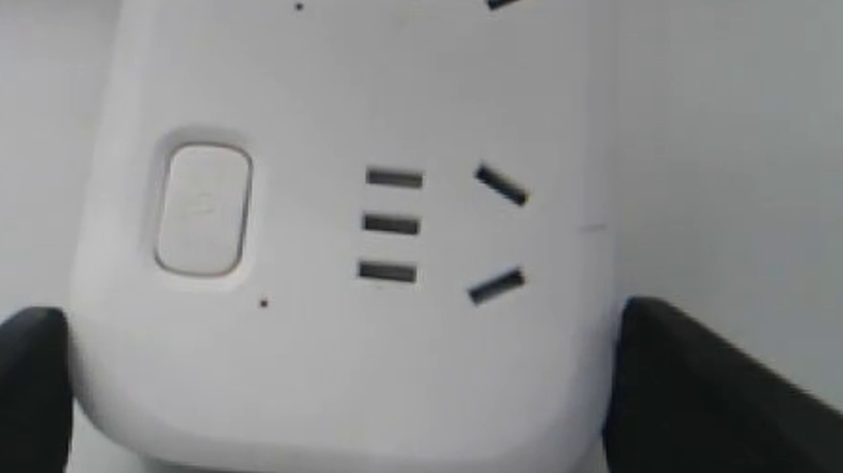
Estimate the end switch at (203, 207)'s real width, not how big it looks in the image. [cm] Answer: 1.0 centimetres
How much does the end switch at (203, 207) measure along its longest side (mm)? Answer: 15 millimetres
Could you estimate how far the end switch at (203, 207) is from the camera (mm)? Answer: 108 millimetres
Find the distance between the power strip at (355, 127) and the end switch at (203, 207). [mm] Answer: 20 millimetres
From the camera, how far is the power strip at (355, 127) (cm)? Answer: 11.0 centimetres
